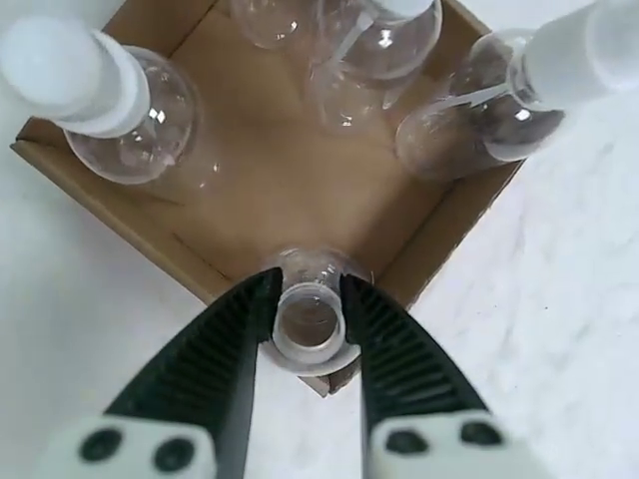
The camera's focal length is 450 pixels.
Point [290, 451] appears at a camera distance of 9.4 inches.
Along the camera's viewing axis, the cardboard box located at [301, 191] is 9.5 inches out.
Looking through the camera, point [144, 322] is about 9.3 inches away.
